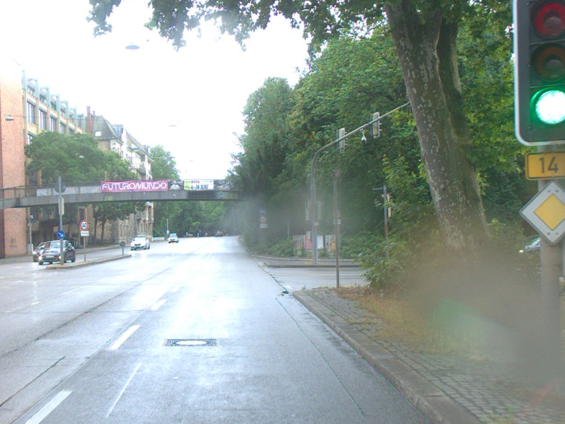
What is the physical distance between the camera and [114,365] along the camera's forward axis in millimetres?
9411

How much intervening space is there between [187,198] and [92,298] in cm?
5099

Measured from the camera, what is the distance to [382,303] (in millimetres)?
16281

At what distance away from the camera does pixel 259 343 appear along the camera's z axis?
11477 mm

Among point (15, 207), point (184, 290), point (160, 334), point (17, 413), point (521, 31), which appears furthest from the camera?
point (15, 207)

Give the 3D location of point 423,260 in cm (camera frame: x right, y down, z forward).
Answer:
(356, 119, 1998)

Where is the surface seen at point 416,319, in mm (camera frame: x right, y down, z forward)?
(2111, 1620, 12497)

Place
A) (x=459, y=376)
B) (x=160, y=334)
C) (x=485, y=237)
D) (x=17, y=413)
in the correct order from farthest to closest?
(x=485, y=237), (x=160, y=334), (x=459, y=376), (x=17, y=413)

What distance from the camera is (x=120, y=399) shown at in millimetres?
7549

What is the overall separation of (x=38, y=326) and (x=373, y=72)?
132 ft

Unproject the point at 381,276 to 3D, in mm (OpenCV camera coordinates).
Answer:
(2315, 1439, 18385)

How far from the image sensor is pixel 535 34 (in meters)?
7.04

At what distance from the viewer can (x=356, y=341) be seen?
35.7ft

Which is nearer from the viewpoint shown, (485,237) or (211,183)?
(485,237)

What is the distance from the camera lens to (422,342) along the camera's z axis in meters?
10.3

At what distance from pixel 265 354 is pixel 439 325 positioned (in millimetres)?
2788

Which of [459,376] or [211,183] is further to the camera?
[211,183]

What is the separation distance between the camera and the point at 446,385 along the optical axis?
7.50m

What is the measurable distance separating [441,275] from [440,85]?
4.57m

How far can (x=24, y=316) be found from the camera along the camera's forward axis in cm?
1586

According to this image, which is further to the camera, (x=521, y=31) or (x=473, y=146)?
(x=473, y=146)

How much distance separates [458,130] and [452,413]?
48.3 ft

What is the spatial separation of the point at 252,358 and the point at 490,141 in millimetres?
13281
